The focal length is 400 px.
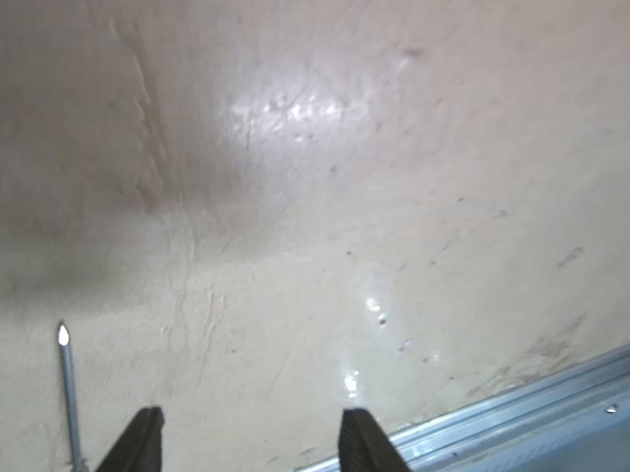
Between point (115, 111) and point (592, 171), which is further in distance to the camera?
point (592, 171)

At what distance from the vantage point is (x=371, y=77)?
96 mm

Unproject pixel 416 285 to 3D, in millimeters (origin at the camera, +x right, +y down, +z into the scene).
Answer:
(36, 17, 157)

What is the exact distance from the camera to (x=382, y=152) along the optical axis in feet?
0.367

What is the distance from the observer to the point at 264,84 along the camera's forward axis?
0.282 ft

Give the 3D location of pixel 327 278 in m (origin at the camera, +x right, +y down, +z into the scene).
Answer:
(0.003, 0.013, 0.135)

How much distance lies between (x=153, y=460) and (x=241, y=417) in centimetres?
8.1

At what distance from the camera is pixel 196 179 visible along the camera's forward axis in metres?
0.093

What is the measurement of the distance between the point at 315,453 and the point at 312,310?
10.8cm

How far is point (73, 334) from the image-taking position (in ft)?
0.346

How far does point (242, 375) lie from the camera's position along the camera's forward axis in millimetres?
149

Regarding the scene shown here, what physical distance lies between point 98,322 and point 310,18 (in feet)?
0.302

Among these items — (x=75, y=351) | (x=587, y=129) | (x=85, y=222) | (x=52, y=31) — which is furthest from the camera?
(x=587, y=129)

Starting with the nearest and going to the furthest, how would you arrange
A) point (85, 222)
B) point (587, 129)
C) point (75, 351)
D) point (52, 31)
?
point (52, 31)
point (85, 222)
point (75, 351)
point (587, 129)

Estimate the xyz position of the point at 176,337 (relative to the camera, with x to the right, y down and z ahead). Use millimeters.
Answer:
(-44, 30, 123)

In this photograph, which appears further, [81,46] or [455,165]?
[455,165]

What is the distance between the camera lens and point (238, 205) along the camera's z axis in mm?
102

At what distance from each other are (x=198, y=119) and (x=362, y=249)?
6.9 centimetres

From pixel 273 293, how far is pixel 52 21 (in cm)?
9.0

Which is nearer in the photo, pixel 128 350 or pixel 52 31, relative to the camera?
pixel 52 31

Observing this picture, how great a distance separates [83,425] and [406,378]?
0.139 m

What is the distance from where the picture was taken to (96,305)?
0.103 m

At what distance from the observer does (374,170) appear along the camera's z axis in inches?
4.52
